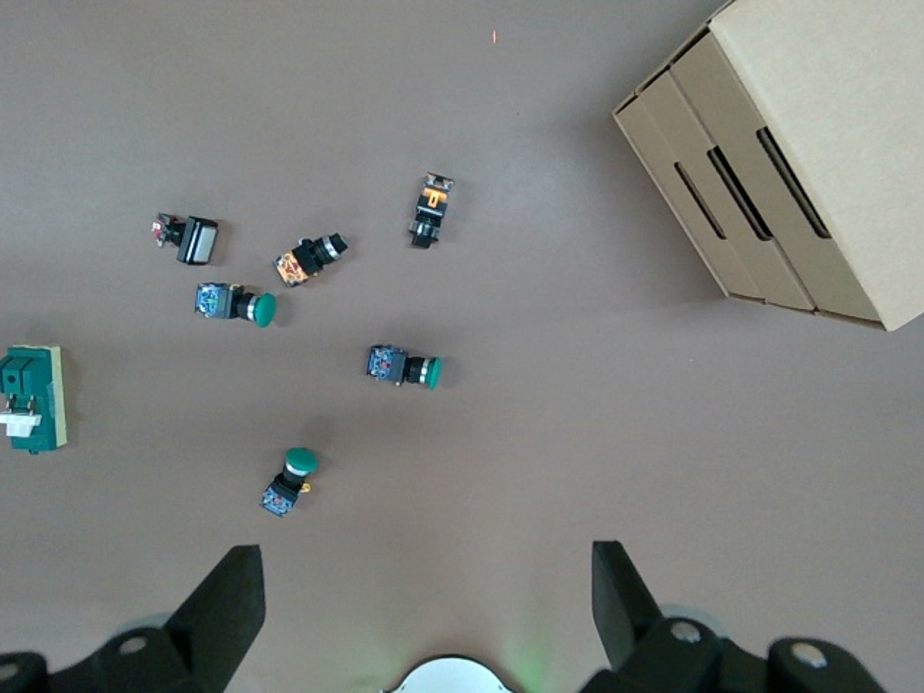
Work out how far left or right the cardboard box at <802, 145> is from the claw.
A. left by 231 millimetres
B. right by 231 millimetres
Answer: B
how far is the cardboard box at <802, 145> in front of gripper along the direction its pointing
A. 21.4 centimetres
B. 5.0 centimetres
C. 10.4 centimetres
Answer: A
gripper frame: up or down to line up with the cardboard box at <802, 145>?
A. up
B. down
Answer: A
